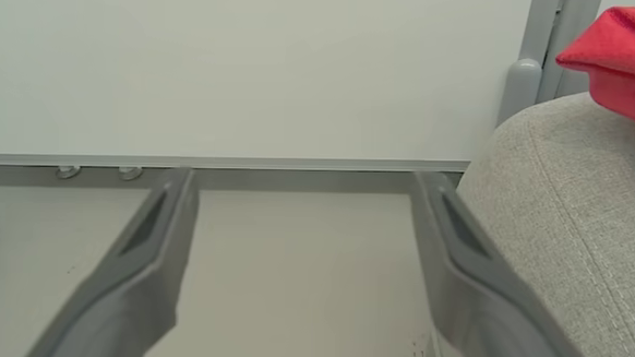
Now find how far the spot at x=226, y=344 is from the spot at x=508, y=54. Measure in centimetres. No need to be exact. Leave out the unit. 49
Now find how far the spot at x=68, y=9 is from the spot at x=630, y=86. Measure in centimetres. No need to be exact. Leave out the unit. 64
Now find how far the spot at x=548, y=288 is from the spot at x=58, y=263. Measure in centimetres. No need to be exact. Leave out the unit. 66
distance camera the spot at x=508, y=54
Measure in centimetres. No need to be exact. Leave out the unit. 70
